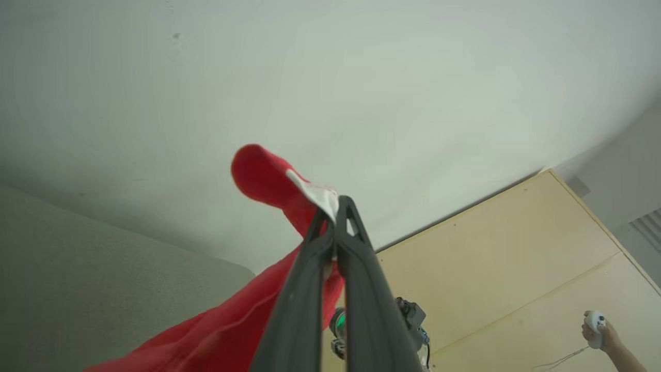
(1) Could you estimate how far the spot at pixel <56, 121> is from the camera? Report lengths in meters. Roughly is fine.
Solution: About 0.36m from the camera.
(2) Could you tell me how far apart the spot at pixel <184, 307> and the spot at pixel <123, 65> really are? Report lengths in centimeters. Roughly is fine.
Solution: Estimated: 40cm.
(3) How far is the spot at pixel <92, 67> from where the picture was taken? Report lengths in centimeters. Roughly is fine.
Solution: 33cm.
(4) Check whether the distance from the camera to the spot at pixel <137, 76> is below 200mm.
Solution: no
